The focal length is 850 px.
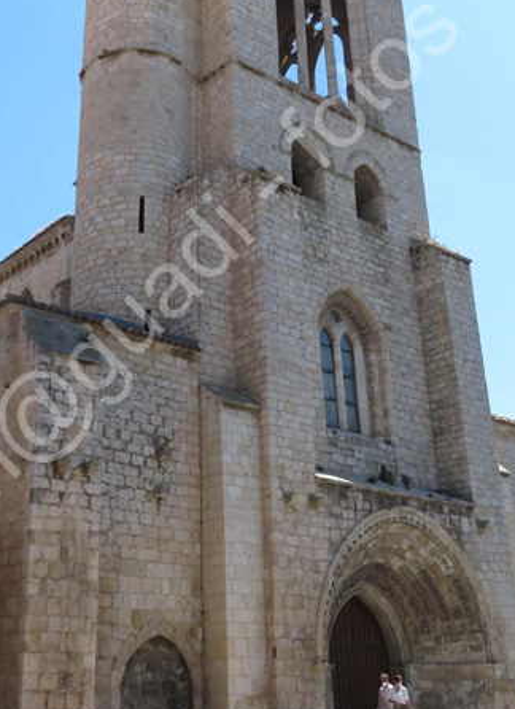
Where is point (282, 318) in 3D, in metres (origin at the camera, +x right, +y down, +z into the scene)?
(0.47, -0.71, 16.55)

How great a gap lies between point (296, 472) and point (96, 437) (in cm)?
381

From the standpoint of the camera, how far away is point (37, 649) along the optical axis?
38.9ft

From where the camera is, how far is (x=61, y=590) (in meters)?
12.3

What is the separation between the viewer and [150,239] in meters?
18.0

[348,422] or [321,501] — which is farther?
[348,422]

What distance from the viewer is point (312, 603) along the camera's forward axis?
15.3 metres

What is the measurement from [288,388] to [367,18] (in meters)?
13.5

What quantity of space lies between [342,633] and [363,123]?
12.3 metres

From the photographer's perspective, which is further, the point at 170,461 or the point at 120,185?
the point at 120,185

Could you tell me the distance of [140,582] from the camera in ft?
46.5

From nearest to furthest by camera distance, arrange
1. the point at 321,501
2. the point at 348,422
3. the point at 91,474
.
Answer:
1. the point at 91,474
2. the point at 321,501
3. the point at 348,422

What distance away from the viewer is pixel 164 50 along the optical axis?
19.7 meters

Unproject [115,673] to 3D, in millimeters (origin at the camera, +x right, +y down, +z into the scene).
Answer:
(-2234, 4946, 13558)

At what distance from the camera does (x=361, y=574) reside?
17938 millimetres

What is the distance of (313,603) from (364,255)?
329 inches

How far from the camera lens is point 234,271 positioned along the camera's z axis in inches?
678

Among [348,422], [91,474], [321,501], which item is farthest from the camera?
[348,422]

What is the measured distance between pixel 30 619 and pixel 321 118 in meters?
13.9

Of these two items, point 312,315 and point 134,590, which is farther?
point 312,315

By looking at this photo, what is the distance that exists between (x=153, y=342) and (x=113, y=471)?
251 centimetres

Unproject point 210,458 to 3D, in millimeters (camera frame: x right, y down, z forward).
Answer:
(-844, 1833, 15235)

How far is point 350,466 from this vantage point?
17.9 metres
